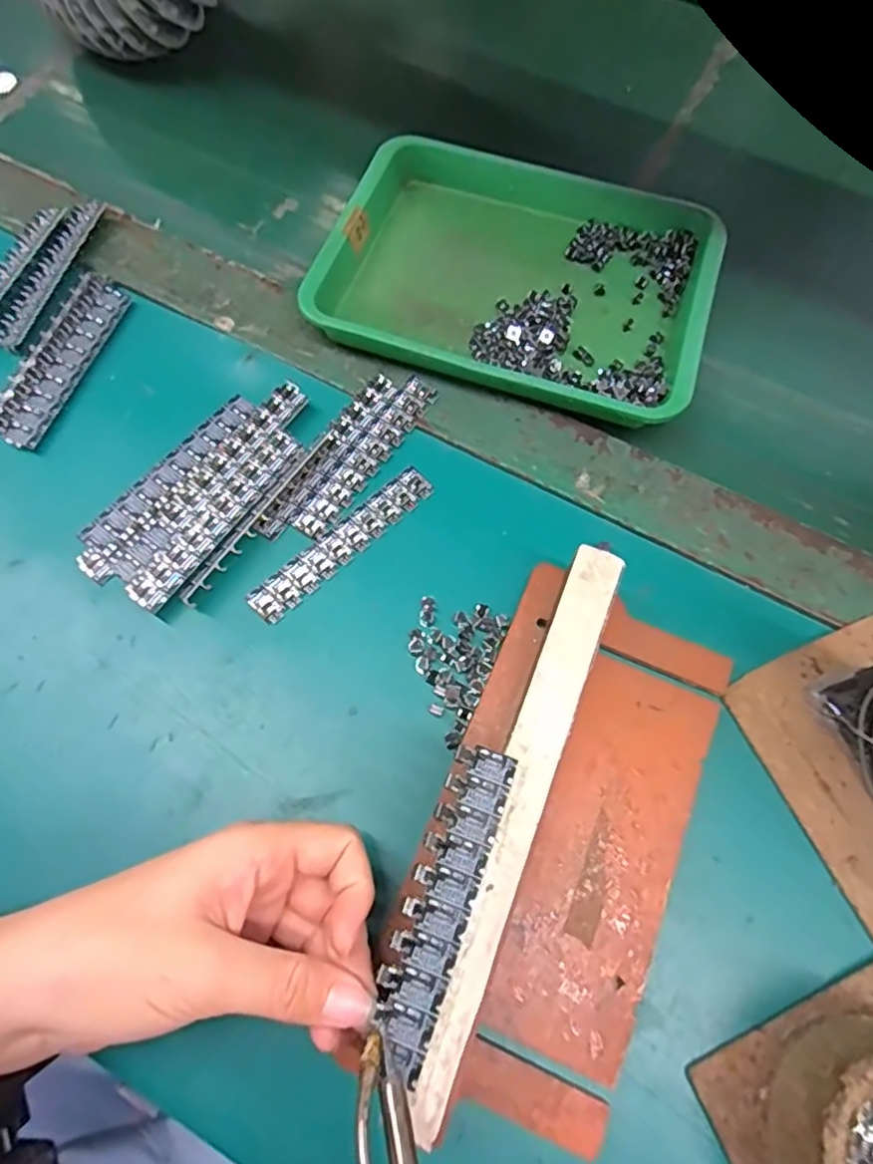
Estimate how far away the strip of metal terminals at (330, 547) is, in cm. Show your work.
Edges: (256, 613), (424, 477)
Real size ≈ 10.8 cm
Apparent size = √((424 - 256)² + (613 - 477)²) = 216 px
Focal length ≈ 640 px
Depth = focal length × real size / apparent size = 640 × 10.8 / 216 = 32.0 cm
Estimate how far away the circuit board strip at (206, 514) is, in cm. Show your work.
Edges: (289, 433), (138, 604)
Real size ≈ 11.3 cm
Apparent size = √((289 - 138)² + (604 - 433)²) = 228 px
Depth = focal length × real size / apparent size = 640 × 11.3 / 228 = 31.7 cm
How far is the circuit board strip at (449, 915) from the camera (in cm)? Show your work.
Edges: (503, 754), (401, 1077)
Real size ≈ 11.9 cm
Apparent size = √((503 - 401)² + (1077 - 754)²) = 339 px
Depth = focal length × real size / apparent size = 640 × 11.9 / 339 = 22.5 cm
